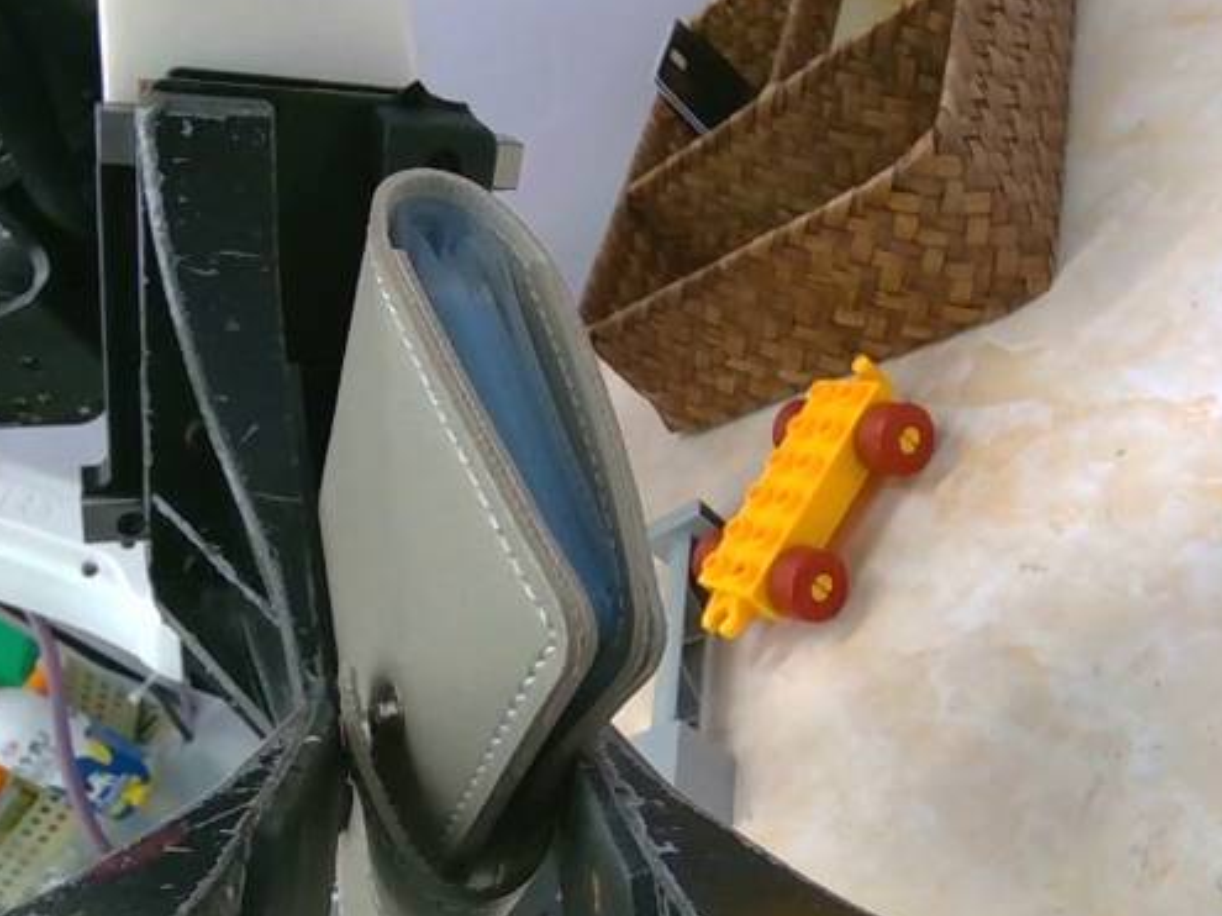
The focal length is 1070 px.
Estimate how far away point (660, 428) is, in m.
0.553
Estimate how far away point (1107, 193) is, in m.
0.396
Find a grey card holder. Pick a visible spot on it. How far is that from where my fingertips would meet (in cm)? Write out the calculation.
Where the fingertips would meet: at (448, 723), depth: about 14.9 cm
Grey card holder: at (487, 549), depth: about 10.9 cm
Forward = object depth - fingertip depth = 10.9 - 14.9 = -4.0 cm
Right of the fingertips: about 0.5 cm
Down from the fingertips: about -2.3 cm
Total distance = sqrt(forward^2 + right^2 + down^2) = sqrt((-4.0)^2 + 0.5^2 + (-2.3)^2) = 4.6 cm
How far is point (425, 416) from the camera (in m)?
0.118
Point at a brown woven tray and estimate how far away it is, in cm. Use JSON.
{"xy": [828, 233], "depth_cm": 39.7}
